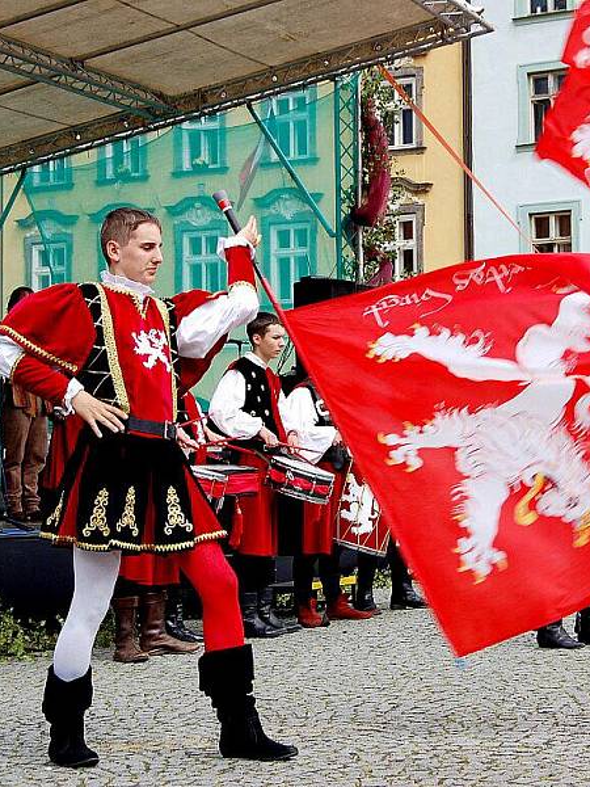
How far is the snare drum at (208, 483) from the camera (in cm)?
857.8
